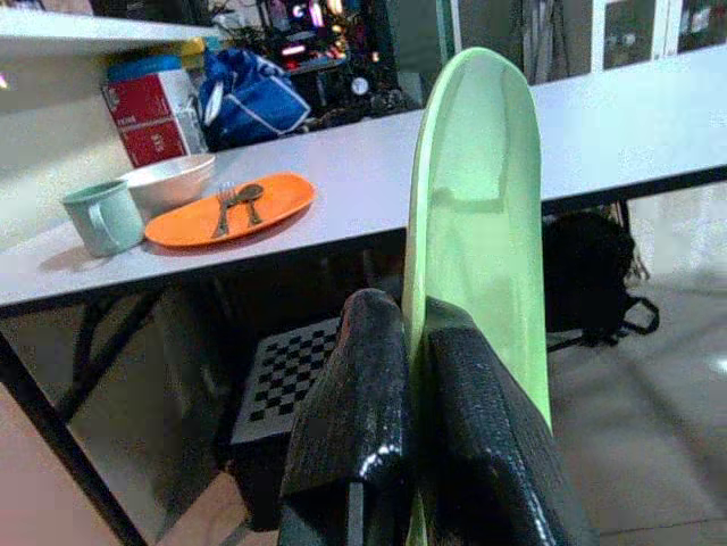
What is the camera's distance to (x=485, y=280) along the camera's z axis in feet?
0.558

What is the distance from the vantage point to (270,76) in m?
1.178

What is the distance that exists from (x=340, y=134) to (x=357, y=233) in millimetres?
541

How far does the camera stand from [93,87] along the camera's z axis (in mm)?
1056

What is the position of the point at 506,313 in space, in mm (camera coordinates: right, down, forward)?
(55, 16, 185)

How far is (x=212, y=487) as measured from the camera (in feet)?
3.561

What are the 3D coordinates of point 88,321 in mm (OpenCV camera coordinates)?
(-421, 74, 692)

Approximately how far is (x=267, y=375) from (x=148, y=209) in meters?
0.516

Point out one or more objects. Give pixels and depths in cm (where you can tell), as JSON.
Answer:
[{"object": "checkered crate", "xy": [290, 365], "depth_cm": 105.5}, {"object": "black bag", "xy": [590, 274]}]

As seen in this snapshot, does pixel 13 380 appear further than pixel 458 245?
Yes

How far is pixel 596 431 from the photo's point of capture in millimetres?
983

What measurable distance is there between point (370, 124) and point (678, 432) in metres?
0.895

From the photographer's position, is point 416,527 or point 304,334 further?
point 304,334

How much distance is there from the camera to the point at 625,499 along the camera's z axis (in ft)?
2.811

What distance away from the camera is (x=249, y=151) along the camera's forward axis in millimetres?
1012

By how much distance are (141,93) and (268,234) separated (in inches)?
30.88

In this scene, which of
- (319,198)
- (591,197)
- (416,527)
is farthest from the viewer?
(319,198)

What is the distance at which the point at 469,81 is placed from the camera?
0.467 feet
